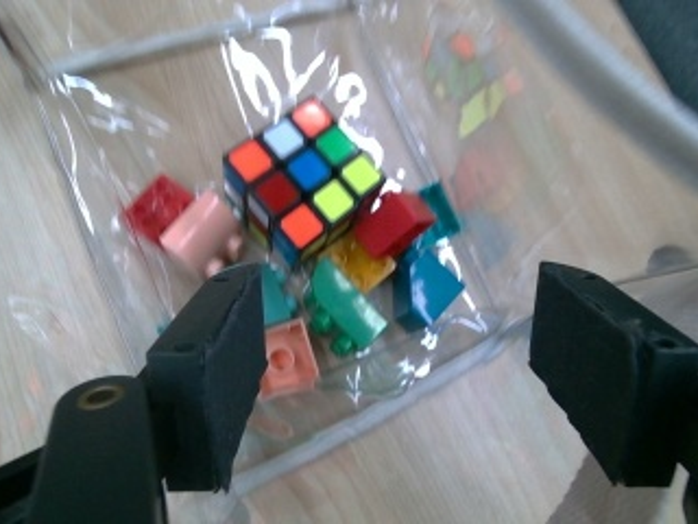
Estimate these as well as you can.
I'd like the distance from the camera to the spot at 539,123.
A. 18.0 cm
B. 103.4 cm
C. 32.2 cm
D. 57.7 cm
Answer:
C.
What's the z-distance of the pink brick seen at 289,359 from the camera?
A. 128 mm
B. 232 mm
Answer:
B.
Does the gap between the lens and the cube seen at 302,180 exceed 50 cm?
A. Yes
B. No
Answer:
B.
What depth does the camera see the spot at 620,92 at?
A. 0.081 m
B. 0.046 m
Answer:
A.
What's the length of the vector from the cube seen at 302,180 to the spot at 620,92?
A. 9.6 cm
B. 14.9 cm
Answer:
B.
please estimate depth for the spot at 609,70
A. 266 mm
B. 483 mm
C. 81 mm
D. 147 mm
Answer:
C.
